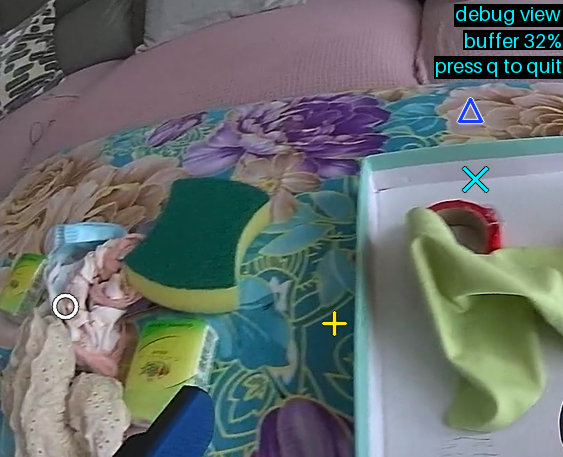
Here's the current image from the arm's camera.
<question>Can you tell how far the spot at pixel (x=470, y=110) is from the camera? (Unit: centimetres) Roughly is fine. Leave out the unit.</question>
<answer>34</answer>
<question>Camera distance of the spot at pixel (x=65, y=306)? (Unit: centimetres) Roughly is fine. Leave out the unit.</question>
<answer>26</answer>
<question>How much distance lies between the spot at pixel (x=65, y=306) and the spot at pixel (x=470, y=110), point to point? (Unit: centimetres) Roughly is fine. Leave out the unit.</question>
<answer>36</answer>
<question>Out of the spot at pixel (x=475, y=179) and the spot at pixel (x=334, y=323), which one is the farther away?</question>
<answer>spot at pixel (x=475, y=179)</answer>
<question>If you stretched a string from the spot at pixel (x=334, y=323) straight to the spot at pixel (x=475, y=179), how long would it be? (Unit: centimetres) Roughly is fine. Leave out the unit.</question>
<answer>14</answer>
